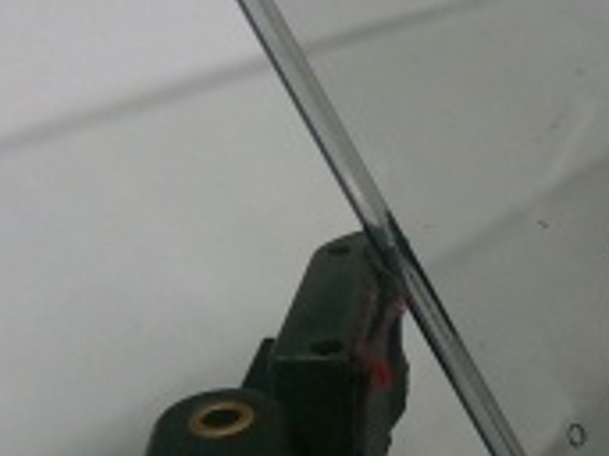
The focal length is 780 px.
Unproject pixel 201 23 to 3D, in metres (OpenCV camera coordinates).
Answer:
(-0.029, -0.061, 0.242)

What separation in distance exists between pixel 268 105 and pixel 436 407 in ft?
0.33

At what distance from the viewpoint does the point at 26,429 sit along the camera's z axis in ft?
0.47

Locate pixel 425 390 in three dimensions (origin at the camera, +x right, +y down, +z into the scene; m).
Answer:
(0.025, 0.034, 0.159)

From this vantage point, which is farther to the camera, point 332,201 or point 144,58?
point 144,58

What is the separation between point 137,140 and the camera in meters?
0.20

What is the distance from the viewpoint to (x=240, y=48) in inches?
9.31

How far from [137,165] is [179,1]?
76mm

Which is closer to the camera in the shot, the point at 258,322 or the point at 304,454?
the point at 304,454

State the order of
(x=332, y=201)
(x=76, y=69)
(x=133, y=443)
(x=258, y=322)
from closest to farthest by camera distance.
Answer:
1. (x=133, y=443)
2. (x=258, y=322)
3. (x=332, y=201)
4. (x=76, y=69)

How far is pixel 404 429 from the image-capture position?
0.15 meters

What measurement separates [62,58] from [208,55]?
0.04 m

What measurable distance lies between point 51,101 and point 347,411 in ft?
0.51

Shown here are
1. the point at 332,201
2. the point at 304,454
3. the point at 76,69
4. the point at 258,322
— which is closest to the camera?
the point at 304,454

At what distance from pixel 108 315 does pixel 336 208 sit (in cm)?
6.1

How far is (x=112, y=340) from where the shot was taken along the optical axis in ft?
0.52

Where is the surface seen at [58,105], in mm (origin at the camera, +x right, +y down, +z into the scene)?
(-59, -30, 205)

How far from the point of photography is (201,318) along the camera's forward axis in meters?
0.17

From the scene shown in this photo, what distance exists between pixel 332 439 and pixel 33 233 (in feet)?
0.39

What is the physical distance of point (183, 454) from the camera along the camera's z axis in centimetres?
6.7

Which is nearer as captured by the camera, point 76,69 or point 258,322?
point 258,322

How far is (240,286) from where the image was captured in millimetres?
172

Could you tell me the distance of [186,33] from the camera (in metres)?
0.24
